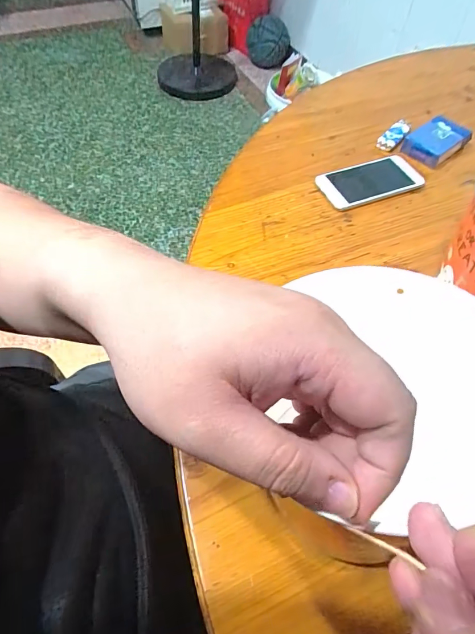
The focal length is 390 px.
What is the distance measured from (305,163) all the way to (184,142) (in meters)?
1.45

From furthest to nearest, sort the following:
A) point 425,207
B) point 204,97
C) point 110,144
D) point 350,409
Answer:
point 204,97
point 110,144
point 425,207
point 350,409

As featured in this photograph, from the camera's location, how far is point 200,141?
182.2cm

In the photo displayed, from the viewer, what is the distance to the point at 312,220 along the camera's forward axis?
1.554 ft

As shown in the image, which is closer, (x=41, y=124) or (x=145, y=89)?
(x=41, y=124)

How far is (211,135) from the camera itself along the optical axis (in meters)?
1.84

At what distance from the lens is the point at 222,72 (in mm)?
1918

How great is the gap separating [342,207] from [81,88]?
212.9 cm

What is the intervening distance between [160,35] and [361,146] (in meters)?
2.31

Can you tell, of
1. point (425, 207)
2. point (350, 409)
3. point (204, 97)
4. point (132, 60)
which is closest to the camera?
point (350, 409)

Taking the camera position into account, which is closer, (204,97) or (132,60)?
(204,97)

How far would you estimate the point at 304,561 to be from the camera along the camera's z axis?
284mm

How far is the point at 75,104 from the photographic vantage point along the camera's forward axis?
200.1 centimetres

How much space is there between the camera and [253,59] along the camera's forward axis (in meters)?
2.10

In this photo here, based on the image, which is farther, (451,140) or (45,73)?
(45,73)

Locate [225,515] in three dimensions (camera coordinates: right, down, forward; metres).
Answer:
(-0.009, 0.152, 0.300)

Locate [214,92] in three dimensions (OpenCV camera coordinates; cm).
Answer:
(-11.5, -112.0, 195.5)

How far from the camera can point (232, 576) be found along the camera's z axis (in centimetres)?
27.8

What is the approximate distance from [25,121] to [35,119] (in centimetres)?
5.0

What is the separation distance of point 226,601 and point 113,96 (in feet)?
7.34

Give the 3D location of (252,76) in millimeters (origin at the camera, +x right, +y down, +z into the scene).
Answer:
(81, -1283, 2097)

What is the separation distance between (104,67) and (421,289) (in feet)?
7.94

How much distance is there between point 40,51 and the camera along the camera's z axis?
2259 millimetres
